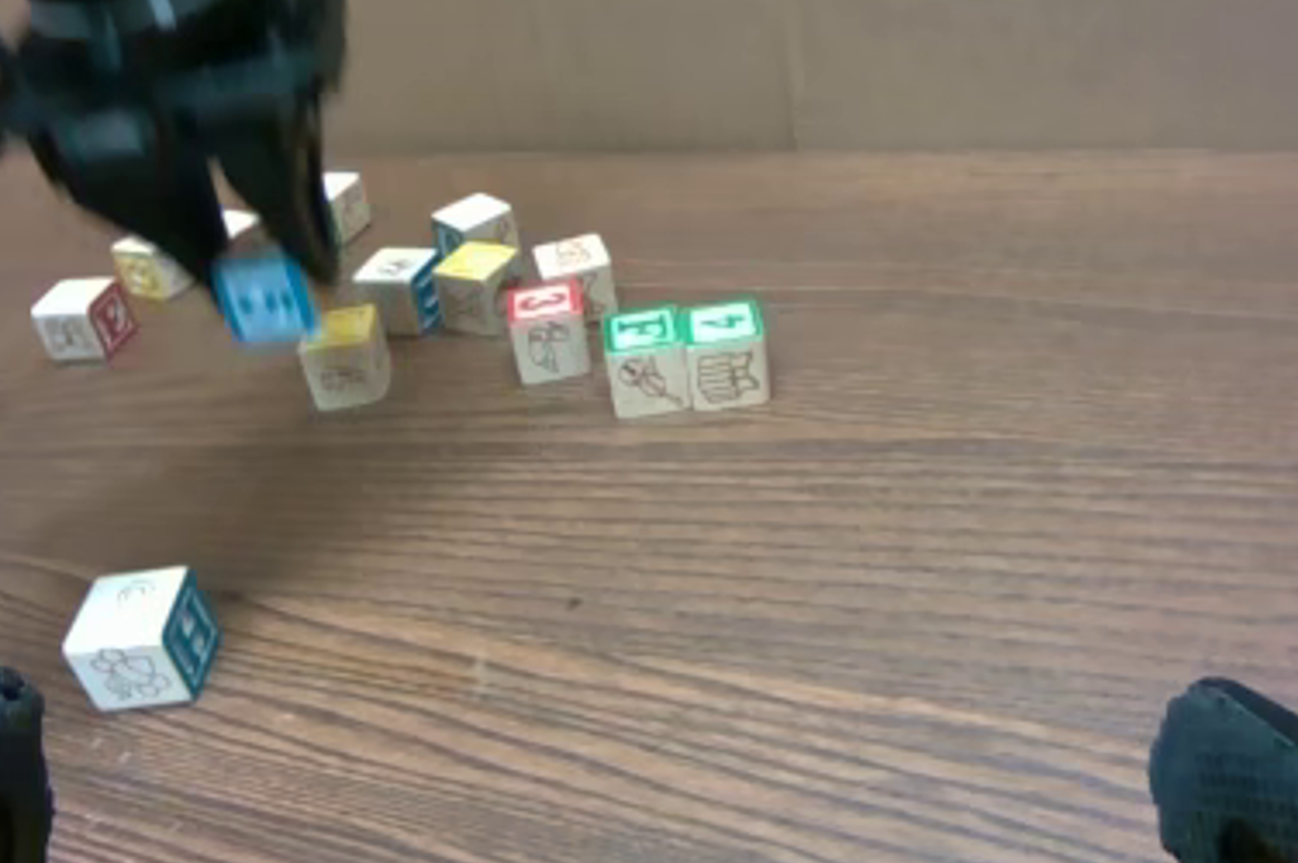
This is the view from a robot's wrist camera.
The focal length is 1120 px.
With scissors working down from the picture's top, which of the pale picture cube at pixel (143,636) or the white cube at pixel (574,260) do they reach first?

The white cube.

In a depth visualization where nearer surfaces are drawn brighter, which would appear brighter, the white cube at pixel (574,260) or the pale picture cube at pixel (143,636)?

The pale picture cube.

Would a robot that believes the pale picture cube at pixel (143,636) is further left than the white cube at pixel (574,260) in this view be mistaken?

No.

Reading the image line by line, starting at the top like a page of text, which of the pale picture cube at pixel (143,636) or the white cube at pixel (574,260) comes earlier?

The white cube.

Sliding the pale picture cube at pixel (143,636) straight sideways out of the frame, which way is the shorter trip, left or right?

Left.

